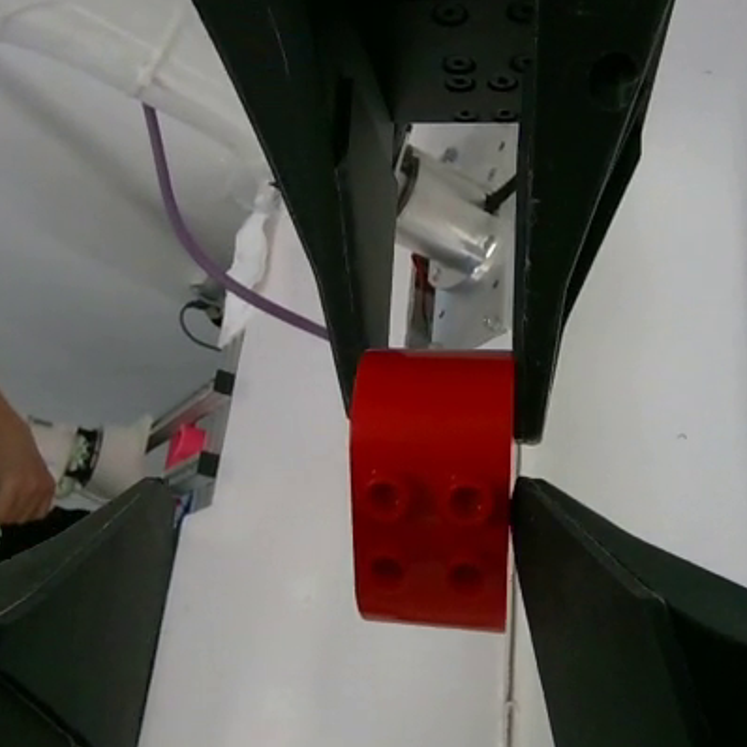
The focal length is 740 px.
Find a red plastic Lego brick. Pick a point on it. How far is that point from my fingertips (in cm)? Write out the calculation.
Where the fingertips would meet: pixel (341, 495), depth ≈ 14.9 cm
Red plastic Lego brick: pixel (430, 415), depth ≈ 14.3 cm
Ahead = object depth − fingertip depth = 14.3 − 14.9 = -0.6 cm
Right of the fingertips ≈ 1.7 cm
Down from the fingertips ≈ -1.6 cm
Distance = √(ahead² + right² + down²) = √((-0.6)² + 1.7² + (-1.6)²) = 2.4 cm
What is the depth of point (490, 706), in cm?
40.3
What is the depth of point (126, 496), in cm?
13.2
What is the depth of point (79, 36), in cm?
39.1
